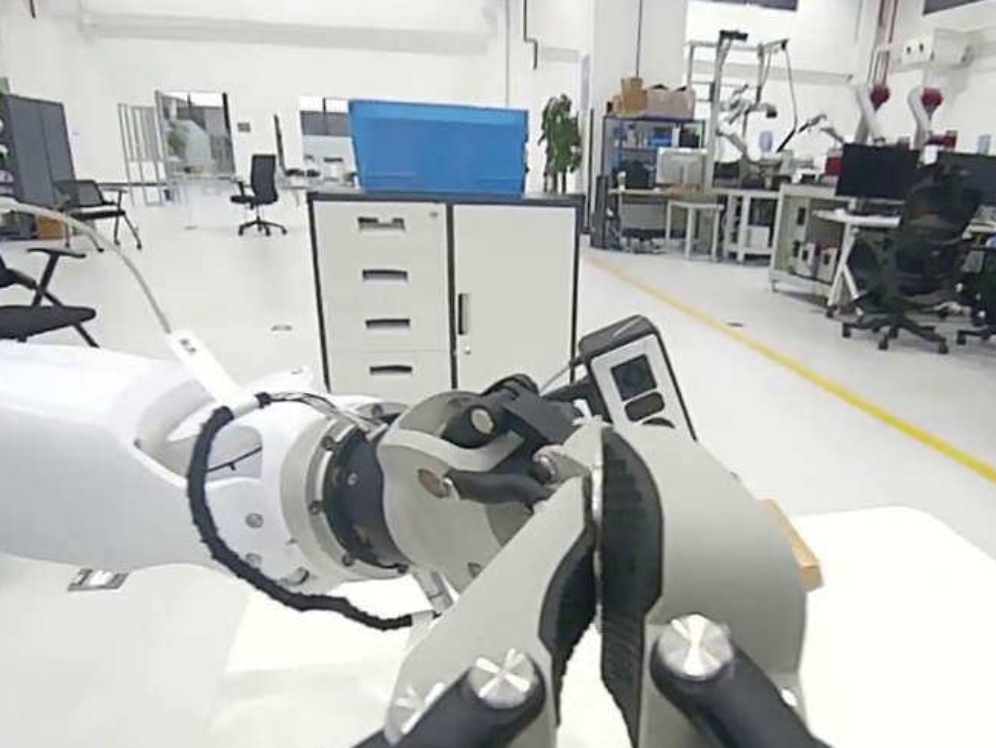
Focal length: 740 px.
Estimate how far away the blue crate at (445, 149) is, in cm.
201.8
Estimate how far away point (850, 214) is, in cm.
454.5
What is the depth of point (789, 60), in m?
6.580
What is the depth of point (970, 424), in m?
3.060
